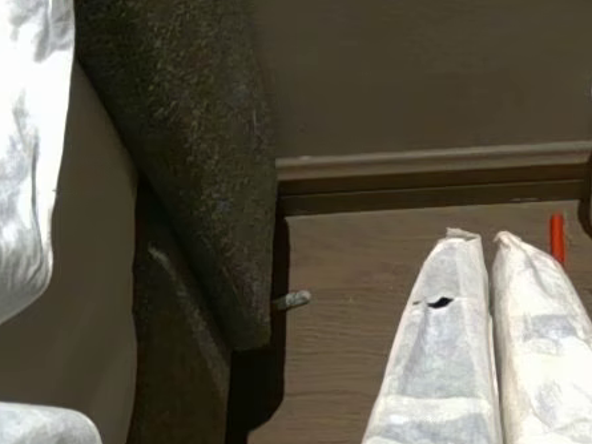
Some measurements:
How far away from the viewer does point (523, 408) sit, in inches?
~3.4 inches
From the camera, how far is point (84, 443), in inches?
~10.5 inches
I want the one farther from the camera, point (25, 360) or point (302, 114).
point (302, 114)
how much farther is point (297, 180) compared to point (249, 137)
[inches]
~8.5 inches
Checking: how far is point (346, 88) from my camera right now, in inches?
~33.9 inches
